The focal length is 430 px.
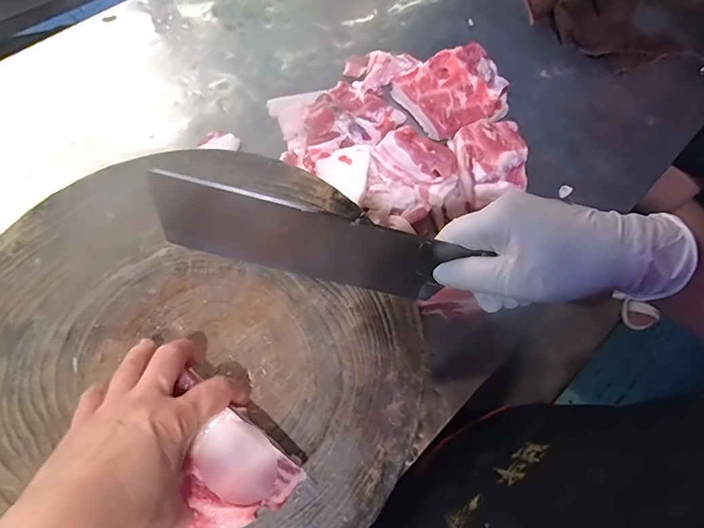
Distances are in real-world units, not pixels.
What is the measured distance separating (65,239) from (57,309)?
0.070 metres

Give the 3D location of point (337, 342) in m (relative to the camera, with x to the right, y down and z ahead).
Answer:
(-0.013, 0.068, 0.376)

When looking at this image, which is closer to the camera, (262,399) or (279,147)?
(262,399)

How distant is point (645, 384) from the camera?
109.9cm

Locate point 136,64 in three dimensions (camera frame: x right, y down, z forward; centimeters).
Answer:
(-31.6, -29.1, 63.6)

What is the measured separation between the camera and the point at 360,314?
387mm

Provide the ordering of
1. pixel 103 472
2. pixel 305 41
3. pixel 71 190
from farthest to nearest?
1. pixel 305 41
2. pixel 71 190
3. pixel 103 472

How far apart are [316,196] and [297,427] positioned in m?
0.218

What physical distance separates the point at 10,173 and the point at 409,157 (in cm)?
51.5

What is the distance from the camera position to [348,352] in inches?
14.66

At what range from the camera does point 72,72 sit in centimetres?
63.9

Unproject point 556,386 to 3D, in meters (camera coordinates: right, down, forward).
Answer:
(0.586, 0.352, 1.247)

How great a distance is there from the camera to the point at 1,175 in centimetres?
56.3

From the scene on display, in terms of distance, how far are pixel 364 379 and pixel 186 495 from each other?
0.503ft

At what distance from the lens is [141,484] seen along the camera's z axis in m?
0.227

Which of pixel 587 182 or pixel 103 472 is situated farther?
pixel 587 182

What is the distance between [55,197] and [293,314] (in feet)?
0.859

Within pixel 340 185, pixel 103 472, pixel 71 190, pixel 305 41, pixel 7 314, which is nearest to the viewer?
pixel 103 472

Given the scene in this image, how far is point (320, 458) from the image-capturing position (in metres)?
0.334

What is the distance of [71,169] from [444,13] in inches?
23.67

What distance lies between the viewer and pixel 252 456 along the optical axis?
29.6cm

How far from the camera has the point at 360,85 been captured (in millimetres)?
624

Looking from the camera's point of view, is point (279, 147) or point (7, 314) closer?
point (7, 314)
